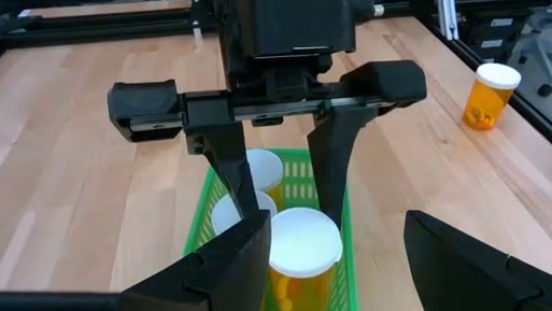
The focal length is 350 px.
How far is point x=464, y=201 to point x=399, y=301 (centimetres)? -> Looks like 13 centimetres.
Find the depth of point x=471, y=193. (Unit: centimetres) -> Around 33 centimetres.
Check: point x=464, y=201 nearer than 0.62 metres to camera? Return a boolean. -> True
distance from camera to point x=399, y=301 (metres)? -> Looks like 0.26 metres.
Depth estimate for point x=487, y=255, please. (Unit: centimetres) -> Point x=487, y=255 sits about 7 centimetres away.
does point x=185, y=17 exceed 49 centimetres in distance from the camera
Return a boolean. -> True
